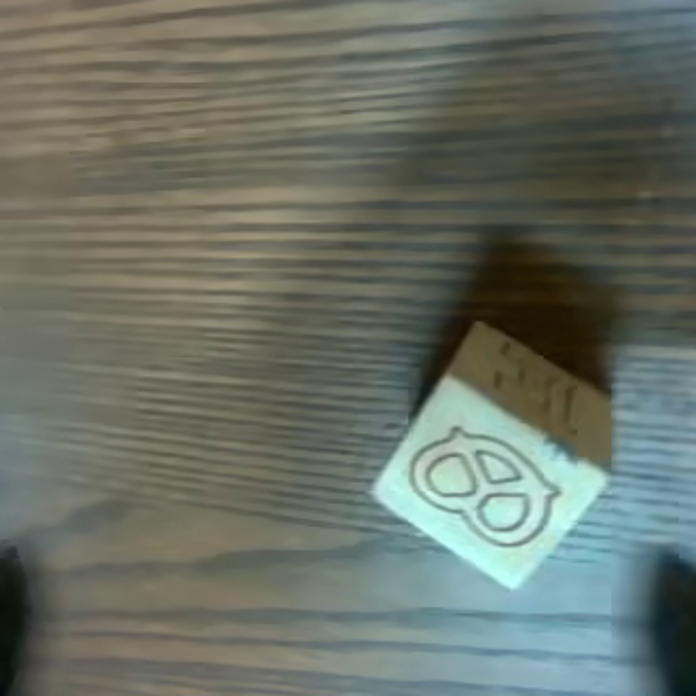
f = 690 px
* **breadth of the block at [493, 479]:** 2.9 cm
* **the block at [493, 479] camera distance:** 11.1 cm
